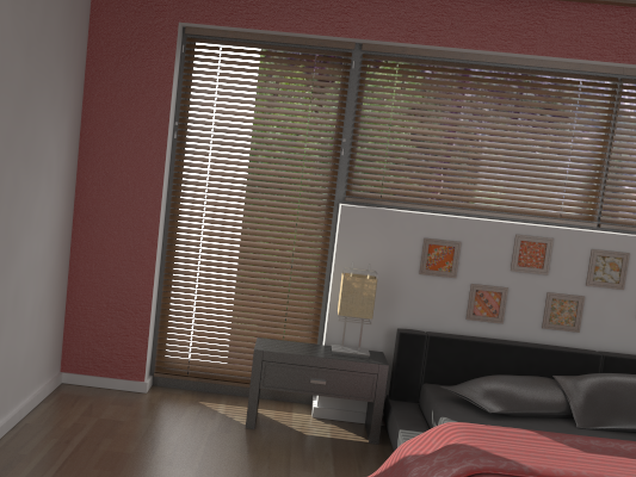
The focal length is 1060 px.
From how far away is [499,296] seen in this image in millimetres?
5914

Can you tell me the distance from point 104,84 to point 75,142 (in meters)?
0.37

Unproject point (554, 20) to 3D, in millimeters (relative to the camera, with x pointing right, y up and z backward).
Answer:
(1248, 1154, -5921)

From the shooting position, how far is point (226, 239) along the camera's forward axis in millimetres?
6168

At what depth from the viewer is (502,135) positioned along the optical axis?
6.12 metres

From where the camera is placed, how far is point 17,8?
175 inches

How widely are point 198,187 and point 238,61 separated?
0.75 metres

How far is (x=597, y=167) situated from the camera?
6164mm

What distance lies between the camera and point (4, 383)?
15.7 ft

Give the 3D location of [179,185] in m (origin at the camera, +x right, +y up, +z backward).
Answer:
(-0.81, 0.31, -6.17)

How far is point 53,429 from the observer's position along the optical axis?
5.00m

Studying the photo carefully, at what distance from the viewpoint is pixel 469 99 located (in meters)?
6.11

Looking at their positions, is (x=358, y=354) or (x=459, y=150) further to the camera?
(x=459, y=150)

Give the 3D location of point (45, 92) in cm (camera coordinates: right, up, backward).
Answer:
(-131, 71, -506)

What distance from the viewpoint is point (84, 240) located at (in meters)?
5.96

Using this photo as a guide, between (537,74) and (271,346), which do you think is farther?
(537,74)

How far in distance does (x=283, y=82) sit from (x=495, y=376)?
2077 millimetres

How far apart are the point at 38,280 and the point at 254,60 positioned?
1800 millimetres

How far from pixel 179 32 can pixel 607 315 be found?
282 centimetres

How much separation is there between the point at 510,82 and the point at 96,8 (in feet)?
7.67

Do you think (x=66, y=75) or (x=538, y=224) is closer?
(x=66, y=75)
